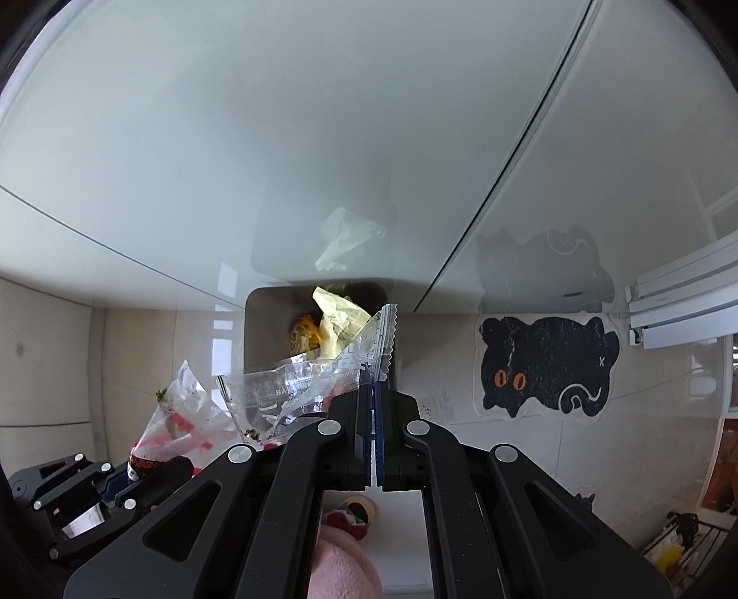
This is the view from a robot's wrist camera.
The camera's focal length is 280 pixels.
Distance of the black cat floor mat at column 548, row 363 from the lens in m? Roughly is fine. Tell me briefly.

Close to 0.67 meters.

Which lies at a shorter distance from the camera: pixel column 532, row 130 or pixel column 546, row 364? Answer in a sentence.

Pixel column 532, row 130 is the nearer one.

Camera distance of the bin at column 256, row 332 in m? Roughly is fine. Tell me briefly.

0.36 meters or so.

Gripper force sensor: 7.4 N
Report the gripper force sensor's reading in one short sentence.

The gripper force sensor reads 7.4 N.

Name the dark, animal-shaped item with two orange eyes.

a cat-shaped floor mat

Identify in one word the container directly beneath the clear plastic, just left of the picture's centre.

bin

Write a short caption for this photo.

Gripper holding plastic packaging over a bin

